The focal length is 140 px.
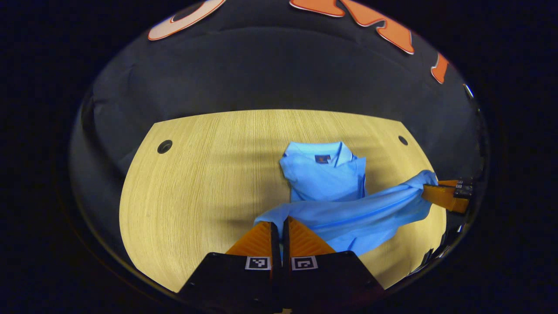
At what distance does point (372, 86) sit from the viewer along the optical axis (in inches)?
12.85

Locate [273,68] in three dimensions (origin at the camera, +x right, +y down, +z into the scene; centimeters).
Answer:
(-1.2, -26.8, 29.0)

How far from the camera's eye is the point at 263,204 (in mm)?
267

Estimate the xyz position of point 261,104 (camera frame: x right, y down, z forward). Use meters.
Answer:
(-0.054, -0.201, 0.414)

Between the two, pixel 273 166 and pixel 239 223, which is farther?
pixel 273 166

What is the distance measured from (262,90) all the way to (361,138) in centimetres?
36.3

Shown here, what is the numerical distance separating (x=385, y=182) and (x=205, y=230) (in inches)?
18.22

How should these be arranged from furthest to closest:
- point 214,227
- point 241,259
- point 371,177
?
point 371,177
point 214,227
point 241,259

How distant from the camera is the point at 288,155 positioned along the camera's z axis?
13.09 inches

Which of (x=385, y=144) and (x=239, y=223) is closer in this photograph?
(x=239, y=223)

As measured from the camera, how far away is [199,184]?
28.6 cm

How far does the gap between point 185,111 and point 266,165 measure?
0.361 m

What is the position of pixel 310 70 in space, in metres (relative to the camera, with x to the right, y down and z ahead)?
(0.085, -0.271, 0.298)

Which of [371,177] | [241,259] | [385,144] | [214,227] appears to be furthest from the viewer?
[385,144]

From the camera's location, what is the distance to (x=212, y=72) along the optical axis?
269mm

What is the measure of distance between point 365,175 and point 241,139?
361 millimetres

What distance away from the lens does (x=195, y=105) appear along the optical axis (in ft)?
1.188

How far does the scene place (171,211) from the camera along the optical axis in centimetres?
23.2

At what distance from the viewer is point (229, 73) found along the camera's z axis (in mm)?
287

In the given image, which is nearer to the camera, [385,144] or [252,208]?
[252,208]

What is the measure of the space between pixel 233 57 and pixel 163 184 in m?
0.412

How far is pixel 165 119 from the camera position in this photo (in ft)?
1.236

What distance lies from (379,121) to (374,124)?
5.8 cm
